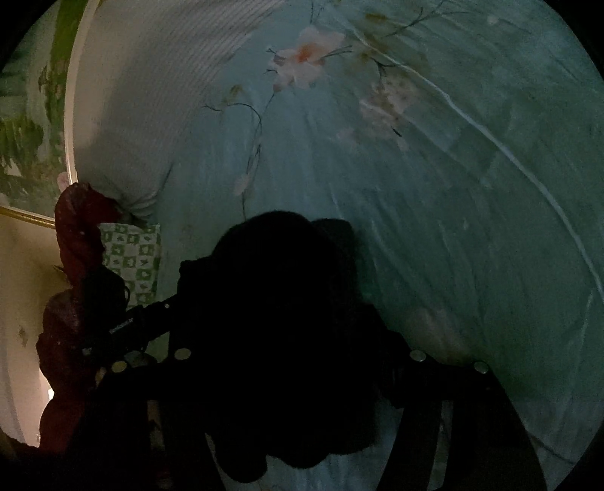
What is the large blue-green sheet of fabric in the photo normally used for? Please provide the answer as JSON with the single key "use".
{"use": "covering a bed"}
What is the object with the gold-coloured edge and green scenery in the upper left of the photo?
It appears to be a framed picture of a green landscape.
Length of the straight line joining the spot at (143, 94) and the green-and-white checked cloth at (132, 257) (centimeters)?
41.5 cm
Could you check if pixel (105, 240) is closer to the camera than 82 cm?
yep
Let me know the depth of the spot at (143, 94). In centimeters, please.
30.1 cm
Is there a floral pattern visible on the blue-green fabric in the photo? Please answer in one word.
Yes
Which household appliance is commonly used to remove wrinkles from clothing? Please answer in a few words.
A clothes iron
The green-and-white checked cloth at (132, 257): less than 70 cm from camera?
yep
